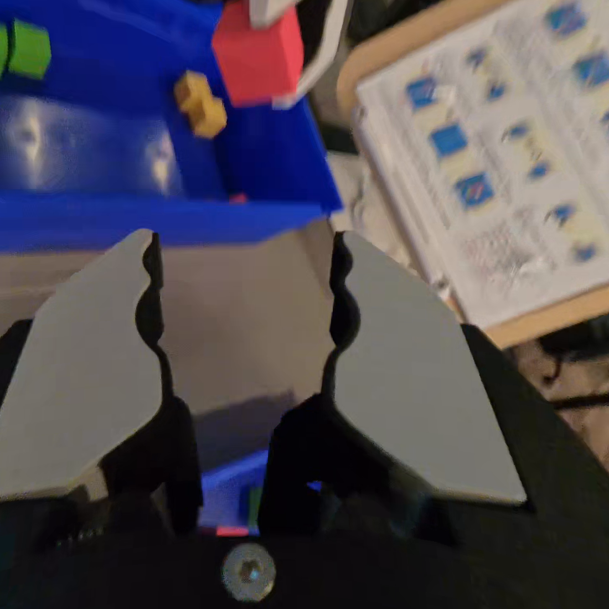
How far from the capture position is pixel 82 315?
0.088 meters

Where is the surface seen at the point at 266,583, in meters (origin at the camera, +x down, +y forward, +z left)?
(0.031, 0.053, 0.005)

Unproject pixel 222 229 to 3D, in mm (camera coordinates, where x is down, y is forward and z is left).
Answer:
(-62, 349, 68)

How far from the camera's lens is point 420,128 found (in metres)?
0.465

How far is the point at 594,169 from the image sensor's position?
0.450 metres

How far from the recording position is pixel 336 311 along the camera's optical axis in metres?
0.107

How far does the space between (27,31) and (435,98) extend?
0.379 meters

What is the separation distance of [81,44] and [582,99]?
46.8 centimetres

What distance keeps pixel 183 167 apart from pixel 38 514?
0.389 m

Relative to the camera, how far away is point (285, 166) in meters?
0.415

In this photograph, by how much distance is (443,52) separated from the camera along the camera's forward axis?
1.506ft

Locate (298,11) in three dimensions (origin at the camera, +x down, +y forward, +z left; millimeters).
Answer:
(-122, 175, 3)

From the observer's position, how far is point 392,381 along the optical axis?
0.273ft

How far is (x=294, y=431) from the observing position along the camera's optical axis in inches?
14.57

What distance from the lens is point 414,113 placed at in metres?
0.465
